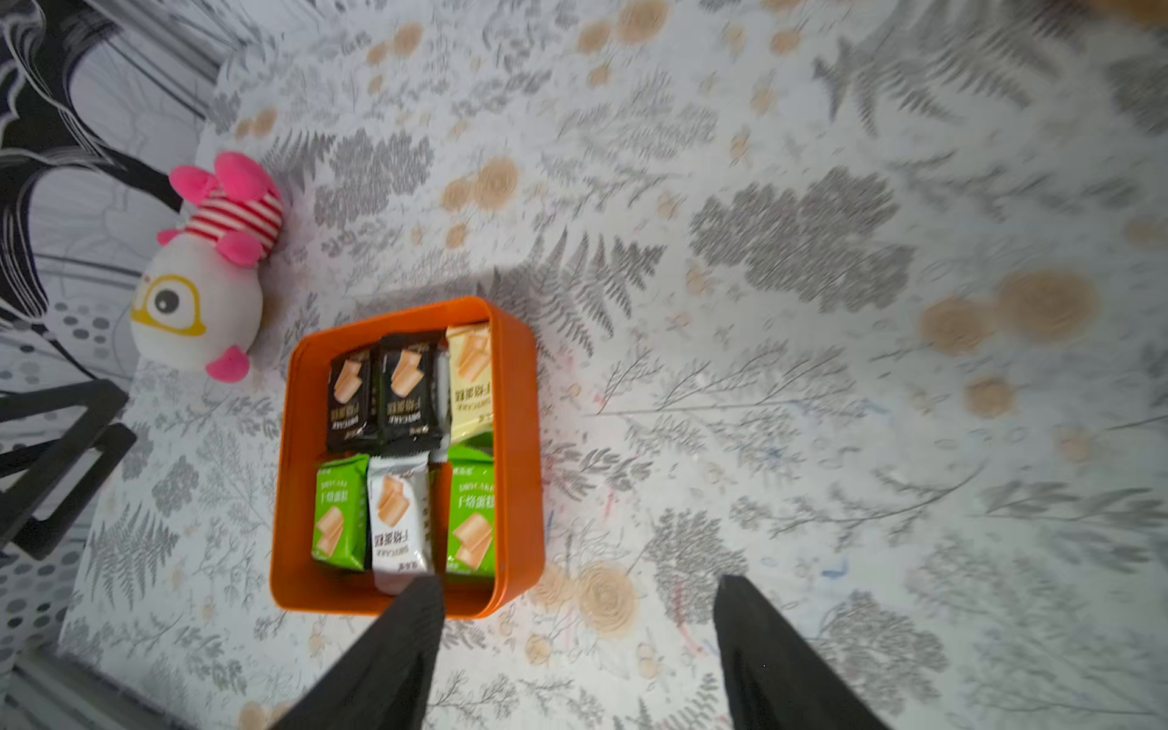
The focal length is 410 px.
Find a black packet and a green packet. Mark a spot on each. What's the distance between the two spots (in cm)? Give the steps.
Black packet: at (350, 396), depth ≈ 32.3 cm
Green packet: at (342, 510), depth ≈ 30.3 cm
Gap in the image plane ≈ 7.7 cm
Depth gap = 32.3 − 30.3 = 2.0 cm
Total distance = √(gap in the image plane² + depth gap²) = √(7.7² + 2.0²) = 8.0 cm
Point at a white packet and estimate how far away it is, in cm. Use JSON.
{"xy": [399, 475], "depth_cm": 29.2}
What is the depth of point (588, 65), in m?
0.35
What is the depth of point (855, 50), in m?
0.27
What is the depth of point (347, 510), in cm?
30.1
